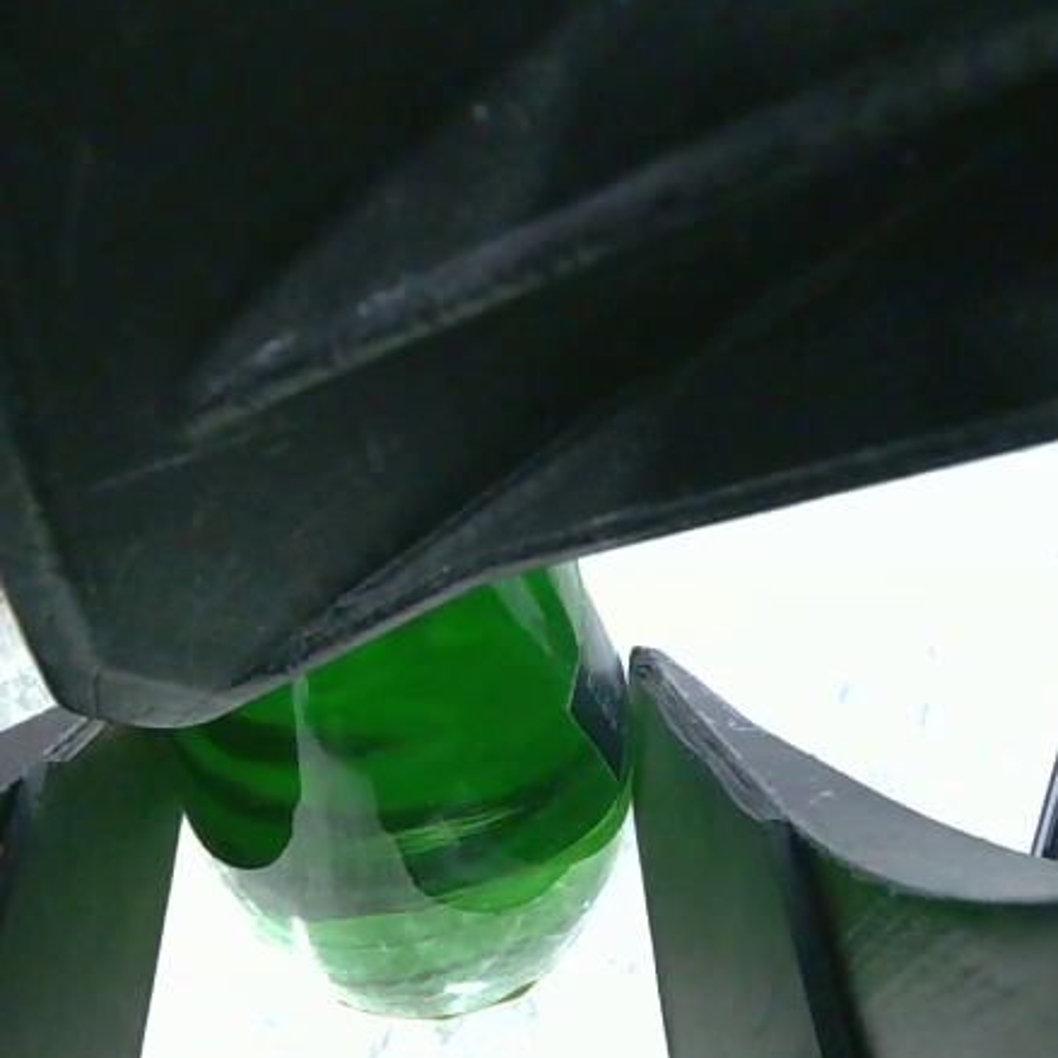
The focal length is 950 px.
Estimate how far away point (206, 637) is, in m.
0.060
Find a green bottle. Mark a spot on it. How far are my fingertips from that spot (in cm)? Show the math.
Where the fingertips would meet: pixel (421, 667), depth: about 14.9 cm
Green bottle: pixel (410, 813), depth: about 11.4 cm
Ahead = object depth - fingertip depth = 11.4 - 14.9 = -3.5 cm
Right of the fingertips: about 0.0 cm
Down from the fingertips: about 1.3 cm
Straight-line distance = sqrt(ahead^2 + right^2 + down^2) = sqrt((-3.5)^2 + 0.0^2 + 1.3^2) = 3.7 cm
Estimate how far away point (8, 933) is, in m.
0.079
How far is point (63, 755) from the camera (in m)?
0.096
